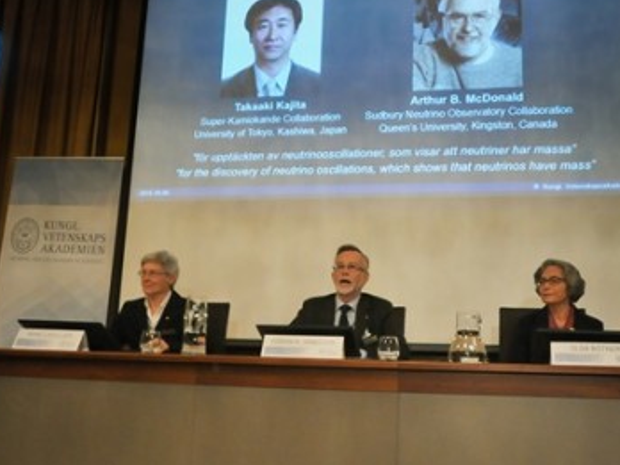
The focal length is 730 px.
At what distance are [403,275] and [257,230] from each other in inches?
38.9

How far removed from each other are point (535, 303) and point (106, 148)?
3266mm

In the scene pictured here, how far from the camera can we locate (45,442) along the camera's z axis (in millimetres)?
2690

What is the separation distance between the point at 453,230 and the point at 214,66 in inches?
77.0

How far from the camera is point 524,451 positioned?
2.26 meters

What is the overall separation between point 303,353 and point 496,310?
1962mm

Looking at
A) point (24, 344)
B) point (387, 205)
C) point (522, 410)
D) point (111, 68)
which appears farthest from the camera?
point (111, 68)

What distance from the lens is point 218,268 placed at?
4722 mm

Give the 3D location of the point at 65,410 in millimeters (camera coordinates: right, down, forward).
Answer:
(-886, 648, 2702)

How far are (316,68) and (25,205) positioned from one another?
2.22 meters

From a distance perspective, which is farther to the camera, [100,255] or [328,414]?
[100,255]

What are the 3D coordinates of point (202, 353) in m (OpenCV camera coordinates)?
(-0.40, 0.45, 2.75)

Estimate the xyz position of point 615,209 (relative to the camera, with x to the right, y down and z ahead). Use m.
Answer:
(1.78, -0.13, 4.13)

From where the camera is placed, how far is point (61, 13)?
5753 mm

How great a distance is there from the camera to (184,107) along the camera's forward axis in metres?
4.97

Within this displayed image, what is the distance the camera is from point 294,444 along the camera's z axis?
2449 mm

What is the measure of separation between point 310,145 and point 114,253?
1.53 metres

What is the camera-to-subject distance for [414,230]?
442cm

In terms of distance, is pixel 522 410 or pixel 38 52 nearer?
pixel 522 410

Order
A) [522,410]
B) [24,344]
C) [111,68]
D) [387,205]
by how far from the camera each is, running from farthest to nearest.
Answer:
1. [111,68]
2. [387,205]
3. [24,344]
4. [522,410]

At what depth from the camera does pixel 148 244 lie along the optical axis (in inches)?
192

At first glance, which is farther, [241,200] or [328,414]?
[241,200]

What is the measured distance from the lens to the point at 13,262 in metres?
5.08
